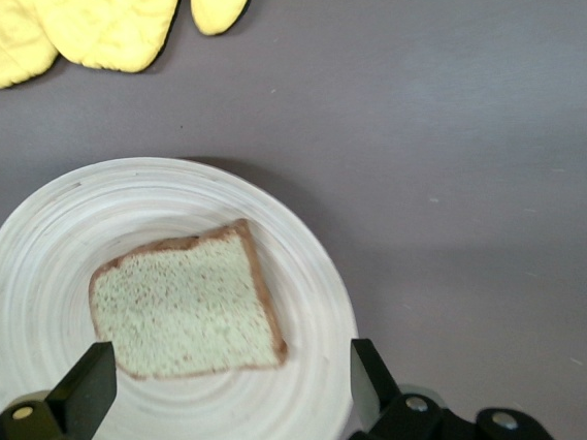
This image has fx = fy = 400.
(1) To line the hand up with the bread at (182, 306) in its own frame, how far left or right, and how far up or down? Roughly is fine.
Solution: Left: 5 centimeters / down: 4 centimeters
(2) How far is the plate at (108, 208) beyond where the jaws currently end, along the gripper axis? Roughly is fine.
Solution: Around 14 centimeters
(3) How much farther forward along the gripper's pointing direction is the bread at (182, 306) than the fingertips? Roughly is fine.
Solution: Around 14 centimeters
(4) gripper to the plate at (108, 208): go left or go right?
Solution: Left
